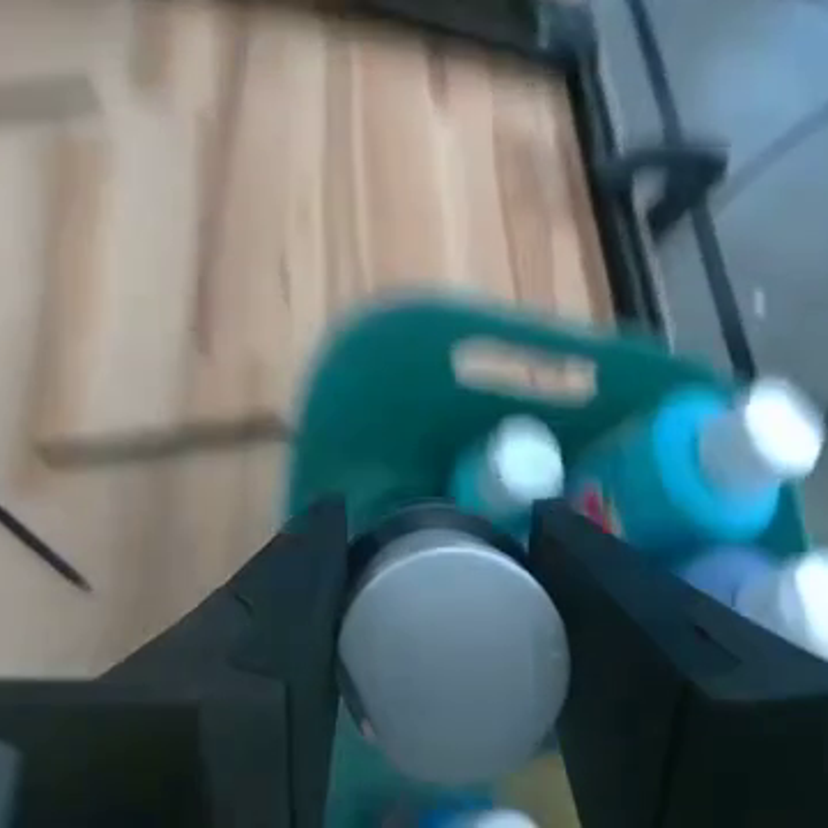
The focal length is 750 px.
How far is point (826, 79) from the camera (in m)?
2.45
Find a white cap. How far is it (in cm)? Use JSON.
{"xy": [762, 438], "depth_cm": 22.0}
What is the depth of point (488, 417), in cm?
31.8
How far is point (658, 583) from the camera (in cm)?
7.7
